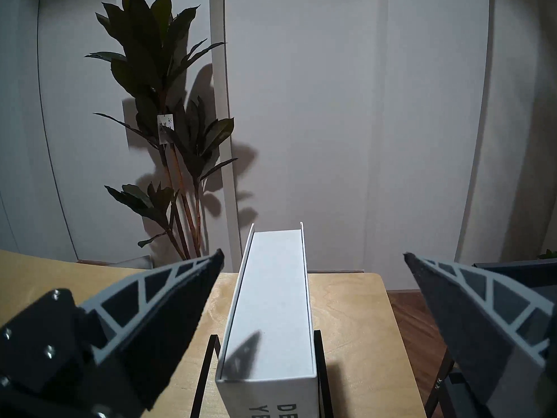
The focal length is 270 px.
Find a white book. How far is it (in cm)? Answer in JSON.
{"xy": [267, 385], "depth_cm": 11.4}
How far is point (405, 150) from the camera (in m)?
1.339
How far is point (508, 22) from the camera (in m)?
1.312
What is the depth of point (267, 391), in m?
0.115
